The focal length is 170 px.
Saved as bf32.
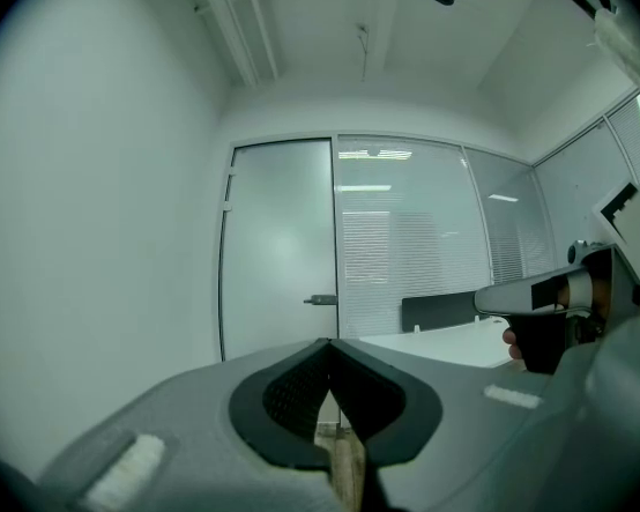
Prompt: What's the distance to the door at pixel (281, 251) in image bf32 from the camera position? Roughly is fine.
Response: Looks like 1230 mm.

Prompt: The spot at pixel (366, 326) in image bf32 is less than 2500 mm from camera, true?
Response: Yes.

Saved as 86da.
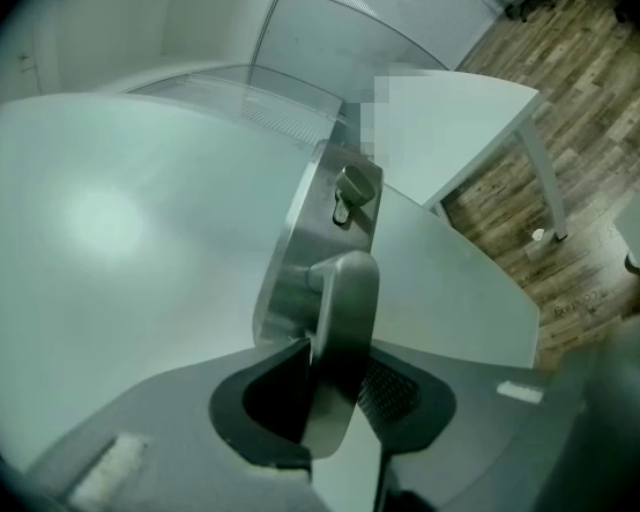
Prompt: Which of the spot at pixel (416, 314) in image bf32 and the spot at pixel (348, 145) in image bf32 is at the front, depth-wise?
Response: The spot at pixel (416, 314) in image bf32 sits closer.

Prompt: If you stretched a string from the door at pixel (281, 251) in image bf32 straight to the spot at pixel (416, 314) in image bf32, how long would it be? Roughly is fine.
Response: Close to 1046 mm.

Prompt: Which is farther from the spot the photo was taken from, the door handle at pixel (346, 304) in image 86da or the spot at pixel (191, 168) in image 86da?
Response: The spot at pixel (191, 168) in image 86da is more distant.

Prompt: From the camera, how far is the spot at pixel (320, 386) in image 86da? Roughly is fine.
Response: Depth: 85 mm.

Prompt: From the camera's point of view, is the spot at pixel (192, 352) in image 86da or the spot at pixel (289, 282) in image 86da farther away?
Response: The spot at pixel (192, 352) in image 86da.

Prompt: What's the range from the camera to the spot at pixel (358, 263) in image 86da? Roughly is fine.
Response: Close to 93 mm.

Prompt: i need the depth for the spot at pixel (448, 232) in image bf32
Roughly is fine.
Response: Maybe 1143 mm.

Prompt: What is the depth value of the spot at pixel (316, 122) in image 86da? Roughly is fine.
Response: Somewhere near 927 mm.

